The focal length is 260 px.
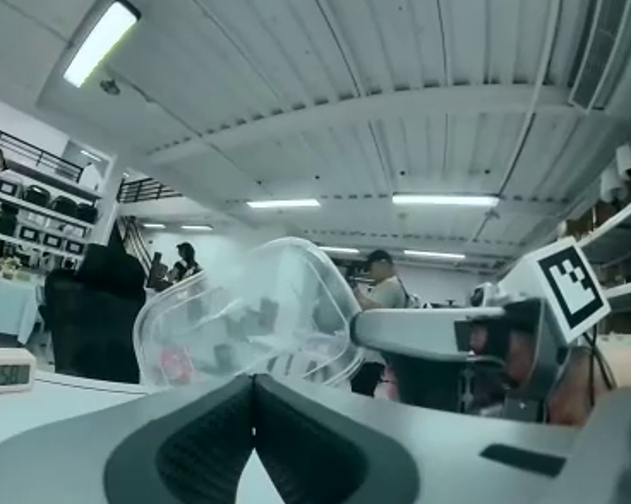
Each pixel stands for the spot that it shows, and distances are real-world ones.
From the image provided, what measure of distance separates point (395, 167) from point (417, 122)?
857 millimetres

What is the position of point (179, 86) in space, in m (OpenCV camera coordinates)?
(-1.262, -1.669, 2.058)

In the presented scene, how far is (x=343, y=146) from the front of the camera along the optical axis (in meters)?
2.91

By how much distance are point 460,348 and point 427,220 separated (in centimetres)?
480.1

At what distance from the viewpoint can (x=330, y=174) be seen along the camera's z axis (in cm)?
357.0

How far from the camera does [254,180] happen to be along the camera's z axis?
3.98m

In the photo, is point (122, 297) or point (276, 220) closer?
point (122, 297)

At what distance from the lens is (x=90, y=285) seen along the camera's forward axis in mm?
758

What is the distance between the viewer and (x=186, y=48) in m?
1.62

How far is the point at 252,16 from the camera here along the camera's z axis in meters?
1.41

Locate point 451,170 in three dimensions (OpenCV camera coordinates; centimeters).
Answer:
(166.9, -96.6, 302.4)

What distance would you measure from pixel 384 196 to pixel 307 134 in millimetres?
1751

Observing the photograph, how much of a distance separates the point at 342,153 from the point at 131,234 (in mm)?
4478

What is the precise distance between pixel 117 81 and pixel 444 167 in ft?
12.26

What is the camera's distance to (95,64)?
1.25 metres

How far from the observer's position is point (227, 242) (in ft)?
15.34

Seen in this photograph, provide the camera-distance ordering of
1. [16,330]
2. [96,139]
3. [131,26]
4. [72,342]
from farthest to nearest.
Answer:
1. [96,139]
2. [16,330]
3. [131,26]
4. [72,342]

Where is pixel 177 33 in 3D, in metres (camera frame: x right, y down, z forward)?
(-0.968, -1.735, 1.464)

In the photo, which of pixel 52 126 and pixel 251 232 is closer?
pixel 52 126

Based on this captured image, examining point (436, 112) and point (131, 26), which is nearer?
point (131, 26)

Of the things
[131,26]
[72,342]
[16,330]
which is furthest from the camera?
[16,330]

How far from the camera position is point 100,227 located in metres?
2.69

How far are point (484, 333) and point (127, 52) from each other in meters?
2.84
